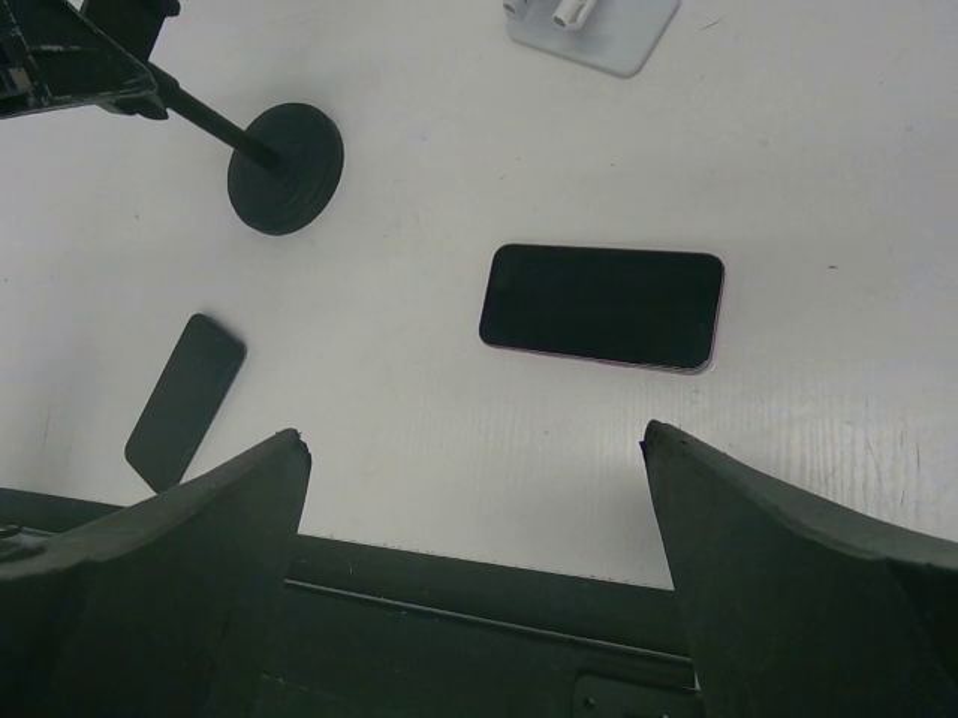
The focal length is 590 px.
<question>How far away along the pointing direction is the phone at column 639, row 307 from the gripper fingertips?</question>
<answer>It's 16.5 centimetres.</answer>
<question>can u tell if the phone at column 639, row 307 is left or right of gripper</question>
<answer>Going by the photo, right.</answer>
